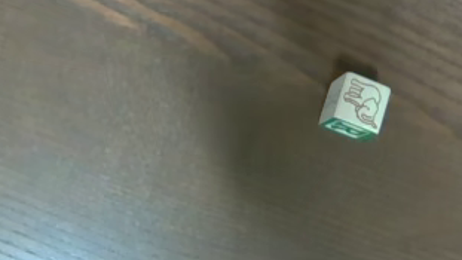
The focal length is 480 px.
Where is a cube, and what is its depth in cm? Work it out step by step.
Position in the image: (355, 101)
Edge pixels: (328, 97), (384, 116)
Span in the image = √((384 − 328)² + (116 − 97)²) = 59 px
Physical span ≈ 3.5 cm
Distance = focal length × physical span / span in the image = 480 × 3.5 / 59 = 28.5 cm
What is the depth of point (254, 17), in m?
0.324
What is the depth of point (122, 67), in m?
0.309
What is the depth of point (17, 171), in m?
0.293
